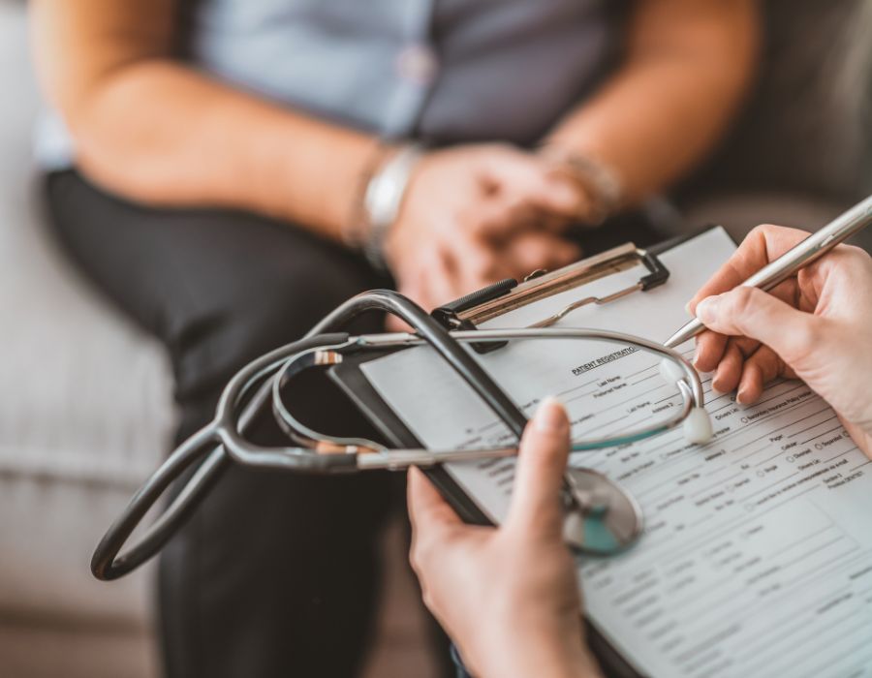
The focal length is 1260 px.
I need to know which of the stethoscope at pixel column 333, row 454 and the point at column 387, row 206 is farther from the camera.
Farther: the point at column 387, row 206
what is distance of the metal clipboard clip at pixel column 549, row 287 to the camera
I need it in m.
Roughly 0.66 metres.
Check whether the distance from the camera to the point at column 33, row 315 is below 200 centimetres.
yes
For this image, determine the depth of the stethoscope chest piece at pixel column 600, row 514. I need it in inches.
It's about 24 inches away.
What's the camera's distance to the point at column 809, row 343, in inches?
26 inches or so.
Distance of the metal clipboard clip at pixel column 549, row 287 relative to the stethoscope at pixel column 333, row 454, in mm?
Roughly 152 millimetres.
